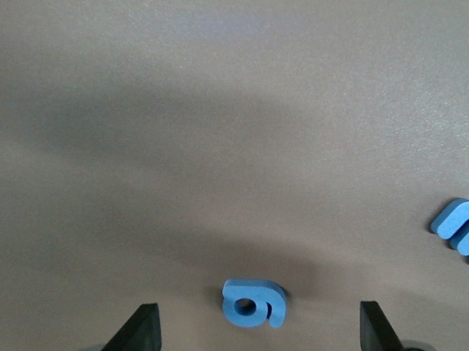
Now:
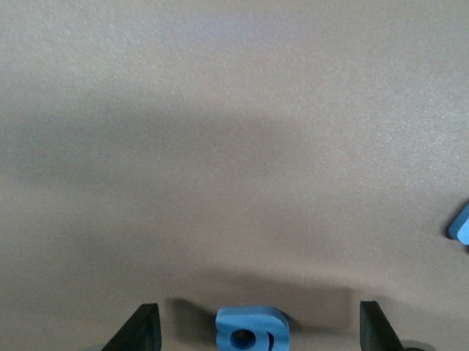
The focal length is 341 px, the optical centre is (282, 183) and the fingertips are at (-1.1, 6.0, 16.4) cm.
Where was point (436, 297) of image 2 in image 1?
[416, 282]
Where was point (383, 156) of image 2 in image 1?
[377, 157]
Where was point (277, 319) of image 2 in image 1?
[275, 292]
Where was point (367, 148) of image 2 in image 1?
[364, 149]
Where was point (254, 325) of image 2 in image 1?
[255, 295]
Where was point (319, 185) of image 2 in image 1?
[319, 179]
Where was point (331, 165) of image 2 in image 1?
[331, 162]
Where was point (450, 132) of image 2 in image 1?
[439, 140]
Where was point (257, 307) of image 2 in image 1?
[258, 281]
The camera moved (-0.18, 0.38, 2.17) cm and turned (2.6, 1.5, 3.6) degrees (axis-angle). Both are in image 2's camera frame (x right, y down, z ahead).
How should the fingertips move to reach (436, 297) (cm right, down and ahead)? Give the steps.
In image 1: (416, 282)
Lens distortion: small
Corrected for the turn = (416, 282) rotated by (-2.6, -1.5, -3.6) degrees = (414, 289)
Disparity in x = 414 - 436 = -22 px
Pixels from centre = 414 - 282 = 132 px
Depth = (focal length * move right - pixels from centre * move ahead) / disparity = (341 * (-0.18) - 132 * 2.17) / (-22) = (-61.38 - 286.44) / (-22) = -347.82 / (-22) = 15.8 cm
Right of the camera = (x - centre x) * depth / focal length = (436 - 282) * 15.8 / 341 = 7.1 cm
Down from the camera = (y - centre y) * depth / focal length = (297 - 183) * 15.8 / 341 = 5.3 cm
Offset = (right, down, depth) - fingertips = (7.1, 5.3, 15.8) - (-1.1, 6.0, 16.4) = (8.2, -0.7, -0.6) cm
Is that point where the fingertips would close? no
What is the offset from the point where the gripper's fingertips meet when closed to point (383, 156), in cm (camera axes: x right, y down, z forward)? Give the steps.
In image 1: (377, 157)
Lens distortion: small
Corrected for the turn = (377, 157) rotated by (-2.6, -1.5, -3.6) degrees = (366, 167)
Disparity in x = 366 - 383 = -17 px
Pixels from centre = 366 - 282 = 84 px
Depth = (focal length * move right - pixels from centre * move ahead) / disparity = (341 * (-0.18) - 84 * 2.17) / (-17) = (-61.38 - 182.28) / (-17) = -243.66 / (-17) = 14.3 cm
Right of the camera = (x - centre x) * depth / focal length = (383 - 282) * 14.3 / 341 = 4.2 cm
Down from the camera = (y - centre y) * depth / focal length = (156 - 183) * 14.3 / 341 = -1.1 cm
Offset = (right, down, depth) - fingertips = (4.2, -1.1, 14.3) - (-1.1, 6.0, 16.4) = (5.3, -7.1, -2.1) cm
Is that point where the fingertips would close? no
